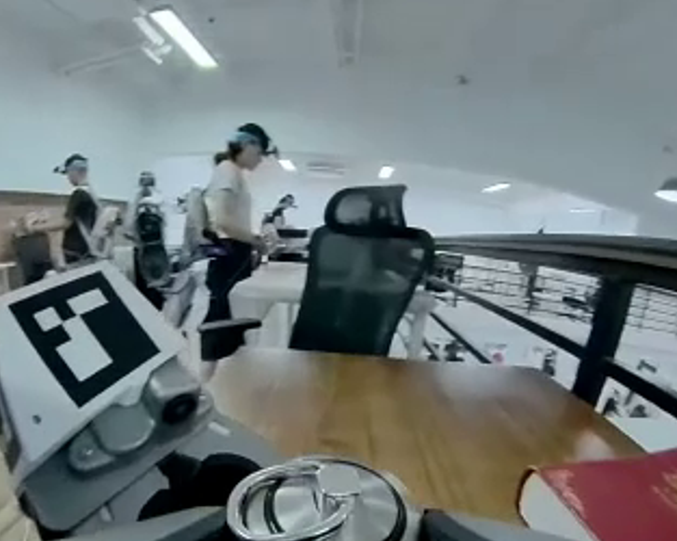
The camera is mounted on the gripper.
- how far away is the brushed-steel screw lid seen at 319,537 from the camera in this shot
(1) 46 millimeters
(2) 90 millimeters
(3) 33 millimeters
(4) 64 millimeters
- 4
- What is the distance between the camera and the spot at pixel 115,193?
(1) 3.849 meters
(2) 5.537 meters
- 1
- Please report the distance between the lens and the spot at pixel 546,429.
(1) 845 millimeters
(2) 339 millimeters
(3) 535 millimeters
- 2
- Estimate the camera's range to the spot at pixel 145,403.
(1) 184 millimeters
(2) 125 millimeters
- 2
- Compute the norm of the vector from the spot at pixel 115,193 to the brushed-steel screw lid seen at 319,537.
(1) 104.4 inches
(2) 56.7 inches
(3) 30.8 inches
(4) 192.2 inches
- 4
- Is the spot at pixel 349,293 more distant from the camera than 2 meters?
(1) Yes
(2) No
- 2
